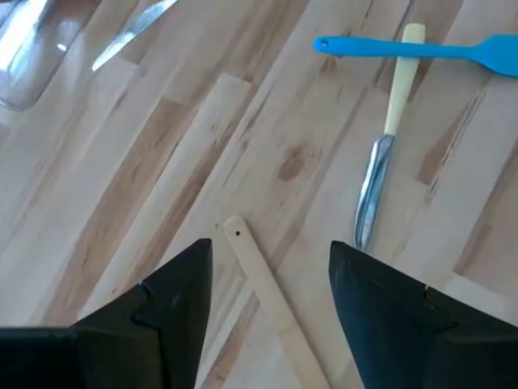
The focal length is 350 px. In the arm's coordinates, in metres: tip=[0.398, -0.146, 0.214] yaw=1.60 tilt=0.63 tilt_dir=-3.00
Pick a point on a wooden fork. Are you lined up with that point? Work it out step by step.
Wooden fork: at (268, 294)
Going straight down, the gripper lands at: (268, 284)
Error right in the picture ≈ -0.001 m
Error up in the picture ≈ -0.009 m
Picture right, in the arm's axes = (cos(yaw), sin(yaw)) = (cos(1.60), sin(1.60)) = (-0.029, 1.000)
Picture up, in the arm's axes = (-sin(yaw), cos(yaw)) = (-1.000, -0.029)
Move = error right × picture right + error up × picture up = -0.001 × (-0.029, 1.000) + (-0.009) × (-1.000, -0.029) = (0.009, -0.001) m
Target = tip + move = (0.398, -0.146) + (0.009, -0.001) = (0.407, -0.147) m
Distance to move = √(0.009² + (-0.001)²) = 0.009 m
Lined up (within 0.02 m)? 0.009 < 0.02, so yes
